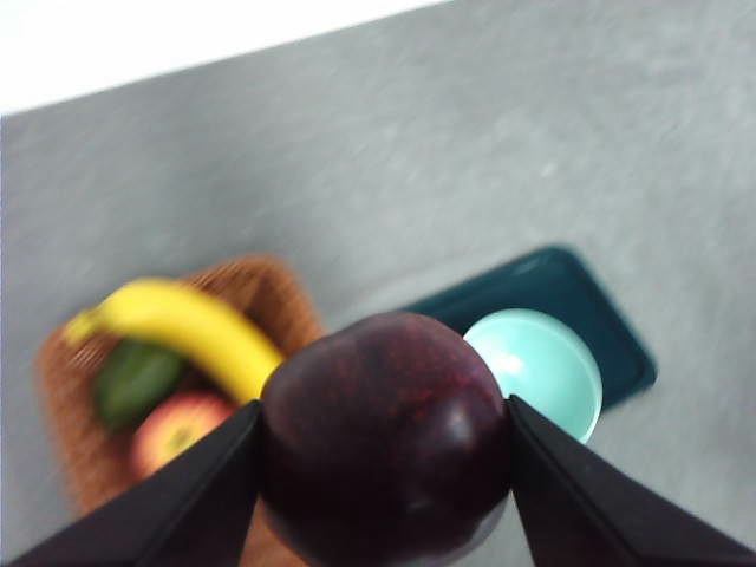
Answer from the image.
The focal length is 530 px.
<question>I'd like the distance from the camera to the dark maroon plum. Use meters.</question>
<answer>0.094</answer>
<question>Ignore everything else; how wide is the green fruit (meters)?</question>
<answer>0.066</answer>
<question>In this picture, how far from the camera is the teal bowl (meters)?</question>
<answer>0.476</answer>
